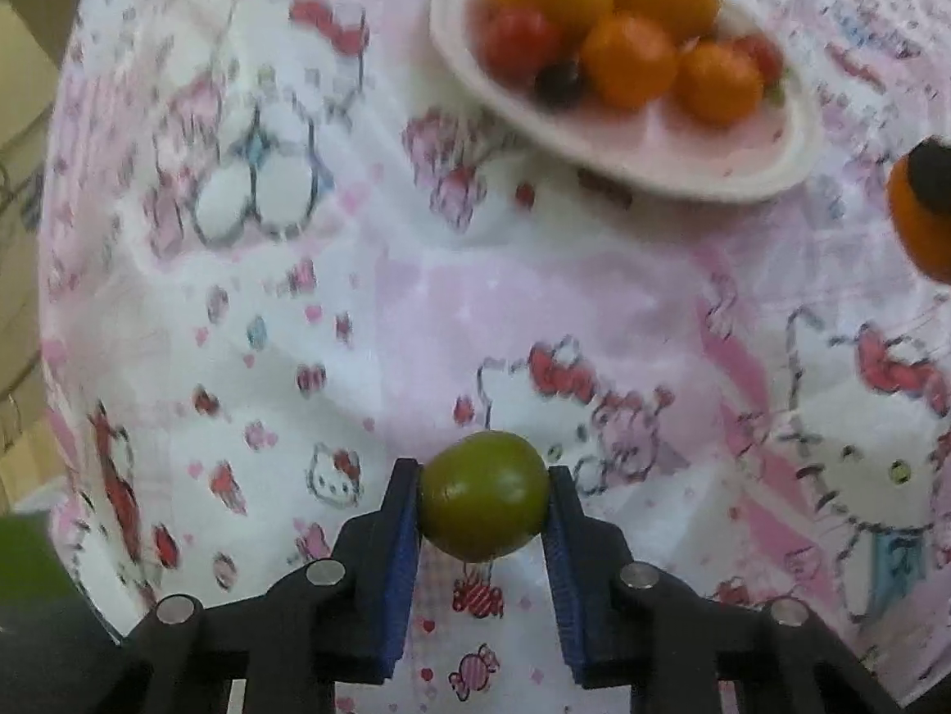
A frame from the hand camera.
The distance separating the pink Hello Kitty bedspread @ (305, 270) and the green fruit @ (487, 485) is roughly 9 centimeters.
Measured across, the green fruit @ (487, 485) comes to 3 centimeters.
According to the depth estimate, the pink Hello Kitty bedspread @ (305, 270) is 15 centimeters from the camera.
